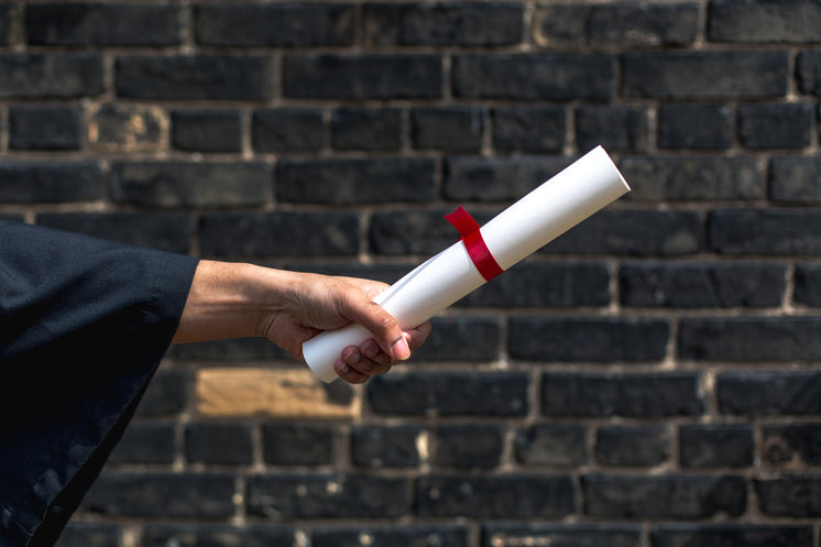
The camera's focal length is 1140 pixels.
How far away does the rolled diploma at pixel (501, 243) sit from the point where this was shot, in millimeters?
Looks like 1068 mm.

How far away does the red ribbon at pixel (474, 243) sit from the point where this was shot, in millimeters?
Looks like 1080 mm.

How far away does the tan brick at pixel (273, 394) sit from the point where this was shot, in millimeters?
Looks like 1358 mm.

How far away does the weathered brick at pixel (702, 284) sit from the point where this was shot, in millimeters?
Looks like 1346 mm.

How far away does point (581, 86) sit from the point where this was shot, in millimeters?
Looks like 1338 mm.

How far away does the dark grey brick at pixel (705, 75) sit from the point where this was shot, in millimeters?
Looks like 1338 mm.

